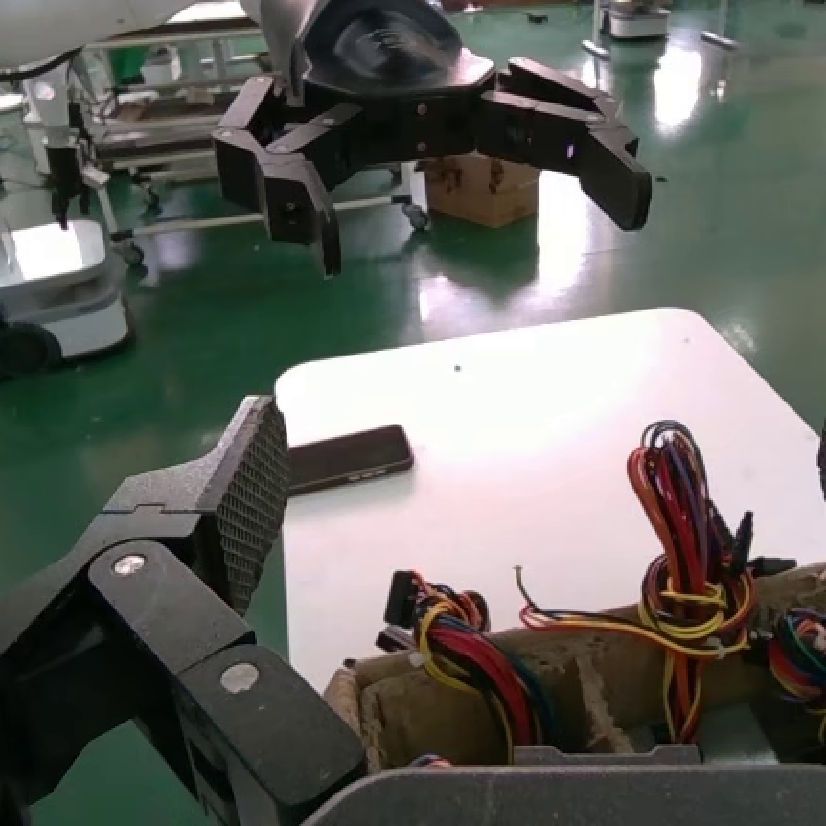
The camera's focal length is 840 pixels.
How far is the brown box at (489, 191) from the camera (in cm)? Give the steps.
Real size ≈ 44.9 cm
Edges: (426, 177), (538, 203)
Size in the image = √((538 − 426)² + (203 − 177)²) = 115 px
Depth = focal length × real size / size in the image = 840 × 44.9 / 115 = 328.0 cm
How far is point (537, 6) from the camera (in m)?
6.935
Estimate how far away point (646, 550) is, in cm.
78.7
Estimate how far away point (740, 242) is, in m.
3.102
